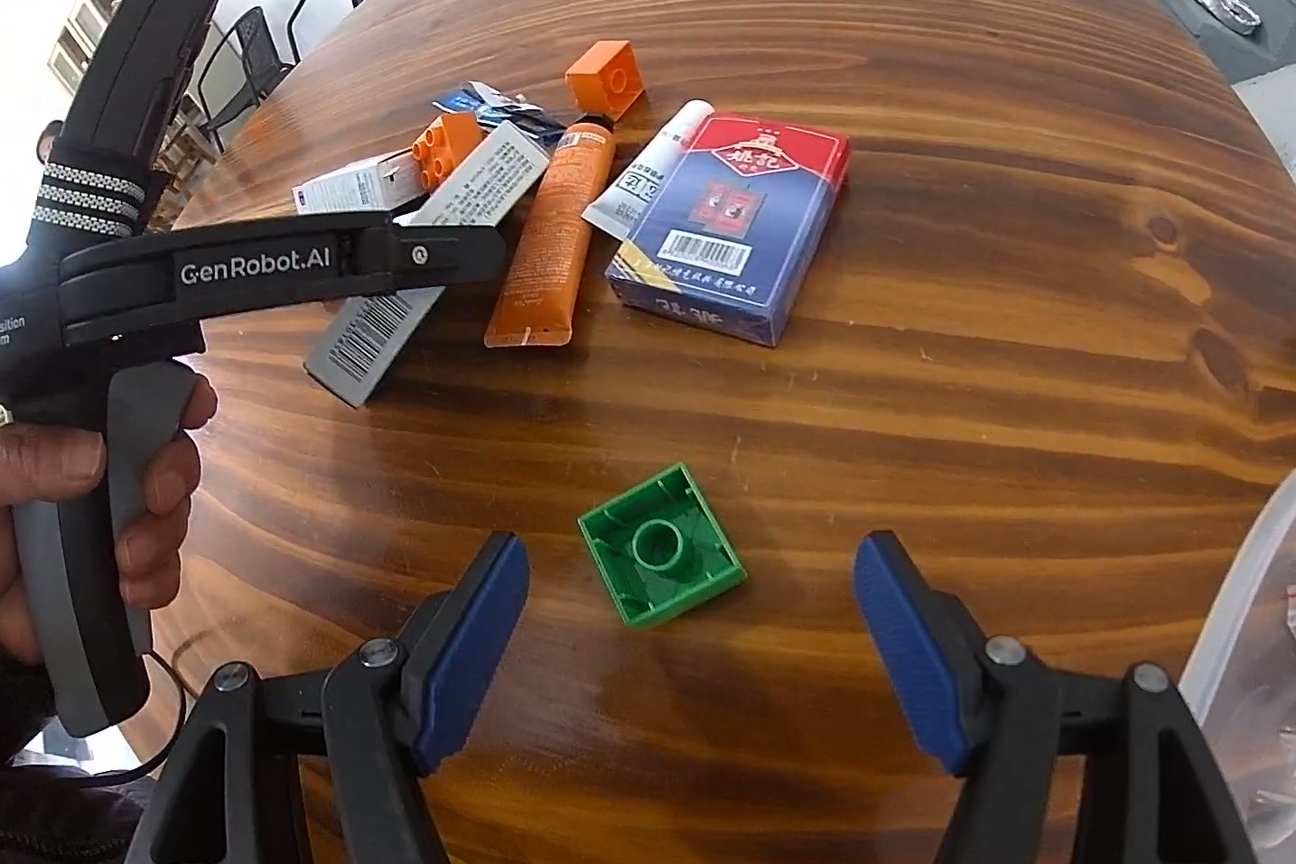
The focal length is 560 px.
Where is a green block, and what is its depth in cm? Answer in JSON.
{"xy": [663, 553], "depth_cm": 13.8}
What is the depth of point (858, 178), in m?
0.200
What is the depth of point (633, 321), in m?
0.188
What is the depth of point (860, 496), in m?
0.148
